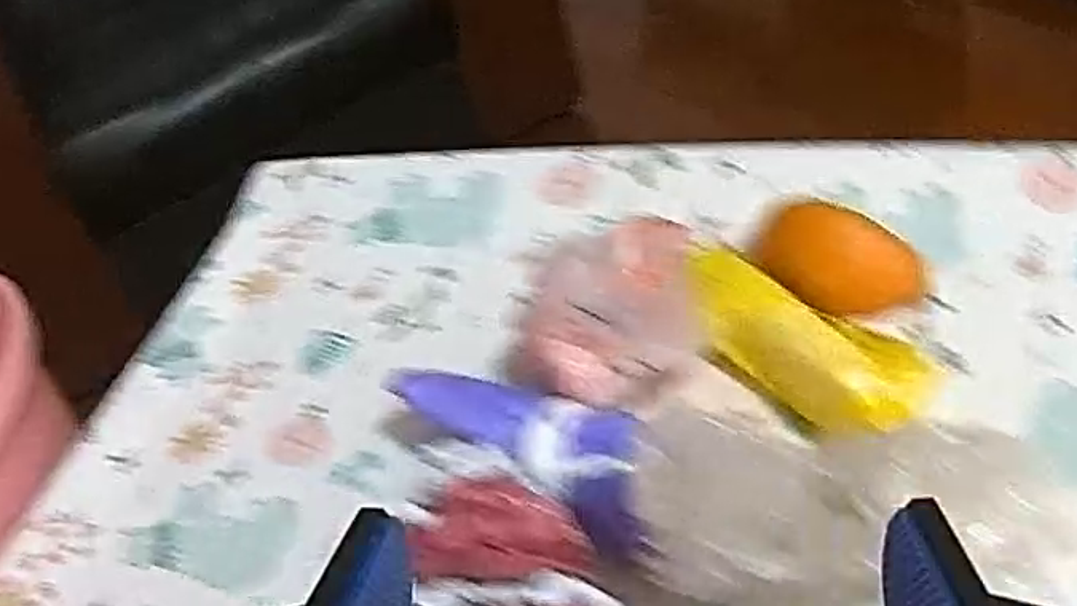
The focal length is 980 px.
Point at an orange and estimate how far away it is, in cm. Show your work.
Position in the image: (841, 252)
Edge pixels: (766, 216), (914, 309)
Size in the image = sqrt((914 - 766)^2 + (309 - 216)^2) = 175 px
Actual size: about 5.6 cm
Distance = focal length * actual size / size in the image = 980 * 5.6 / 175 = 31.4 cm
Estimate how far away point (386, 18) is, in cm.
116.9
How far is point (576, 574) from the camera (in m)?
0.220
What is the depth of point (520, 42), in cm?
133.0
